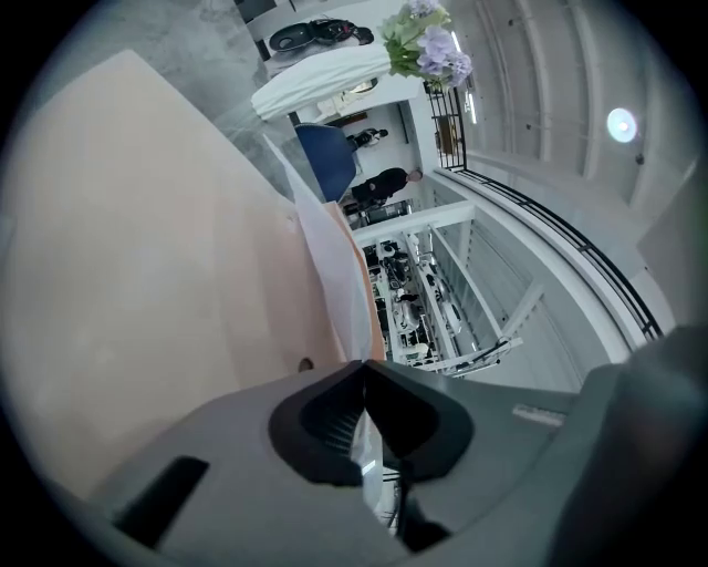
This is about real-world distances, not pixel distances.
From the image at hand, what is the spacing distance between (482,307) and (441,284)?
53.5 cm

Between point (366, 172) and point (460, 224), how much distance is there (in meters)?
3.193

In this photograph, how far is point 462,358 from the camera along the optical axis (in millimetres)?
1047

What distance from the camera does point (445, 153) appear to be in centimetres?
362.8

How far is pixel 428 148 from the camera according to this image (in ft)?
11.146

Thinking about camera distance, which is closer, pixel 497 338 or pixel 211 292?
pixel 211 292

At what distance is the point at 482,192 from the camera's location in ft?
7.185

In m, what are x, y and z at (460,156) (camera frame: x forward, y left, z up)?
(3.722, -2.935, 3.566)

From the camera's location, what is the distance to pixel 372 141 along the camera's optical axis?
3271 millimetres

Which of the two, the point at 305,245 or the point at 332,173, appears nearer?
the point at 305,245

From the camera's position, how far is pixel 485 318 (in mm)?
1274

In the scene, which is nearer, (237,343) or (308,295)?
(237,343)

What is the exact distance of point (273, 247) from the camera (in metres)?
0.174

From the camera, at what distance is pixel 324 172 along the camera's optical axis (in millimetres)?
770

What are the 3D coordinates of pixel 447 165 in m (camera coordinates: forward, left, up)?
(3.856, -2.503, 3.247)

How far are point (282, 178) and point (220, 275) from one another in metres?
0.191

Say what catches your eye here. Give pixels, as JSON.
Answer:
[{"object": "sheet", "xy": [332, 261]}]

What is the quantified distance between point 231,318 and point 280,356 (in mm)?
62
